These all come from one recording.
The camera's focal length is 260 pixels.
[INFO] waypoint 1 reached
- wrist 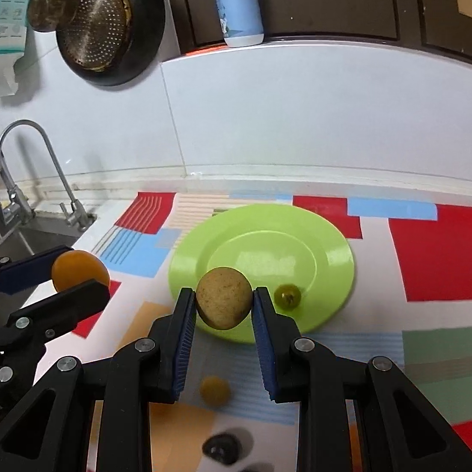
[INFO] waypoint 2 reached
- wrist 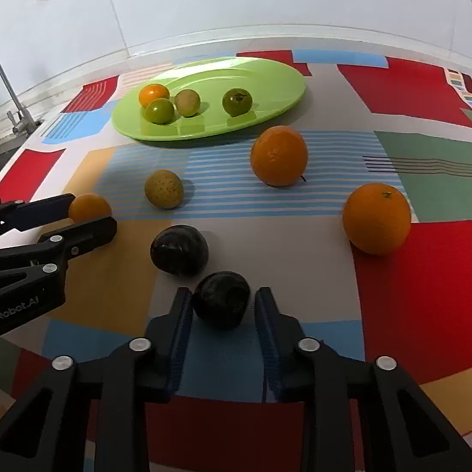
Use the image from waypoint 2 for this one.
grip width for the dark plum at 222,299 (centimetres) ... 2.5
